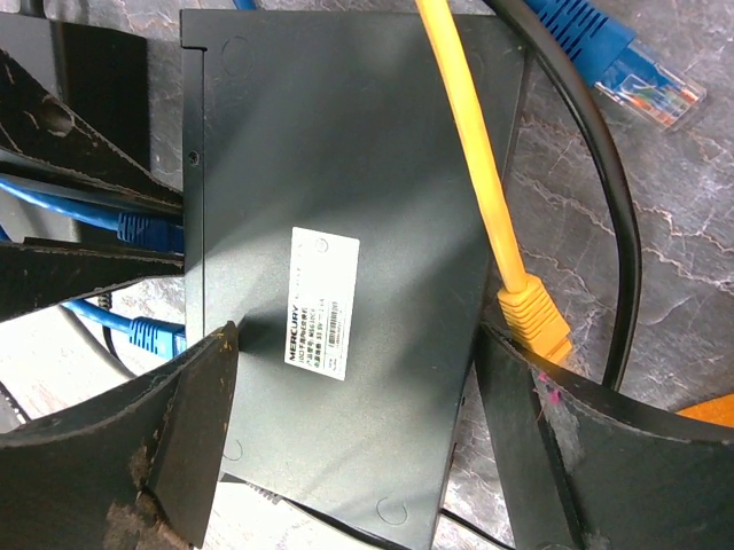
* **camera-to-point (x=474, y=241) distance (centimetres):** 11.6
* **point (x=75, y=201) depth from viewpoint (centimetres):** 15.5
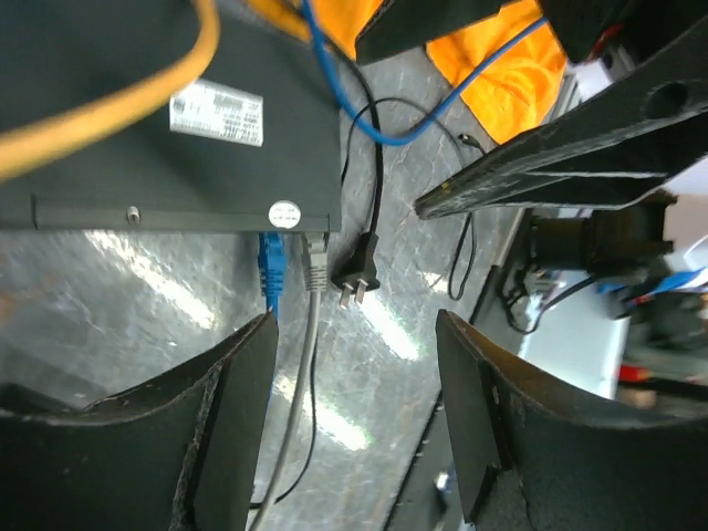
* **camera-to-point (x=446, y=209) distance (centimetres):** 15.6
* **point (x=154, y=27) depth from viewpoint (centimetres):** 16.9
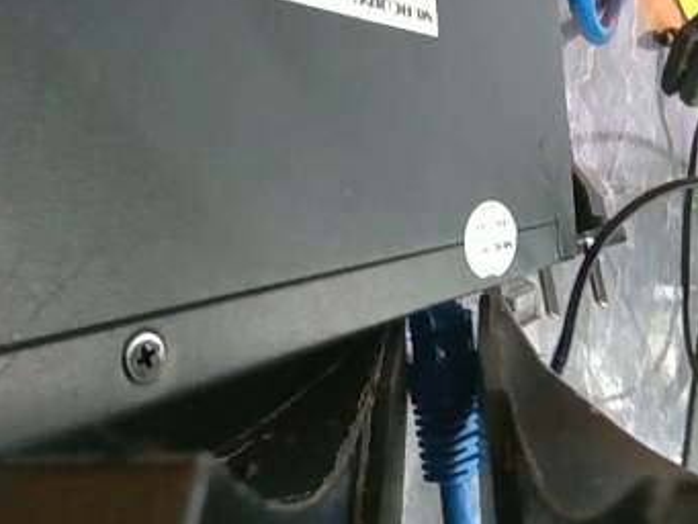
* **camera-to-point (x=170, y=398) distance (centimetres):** 8.0
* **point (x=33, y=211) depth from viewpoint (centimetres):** 6.8
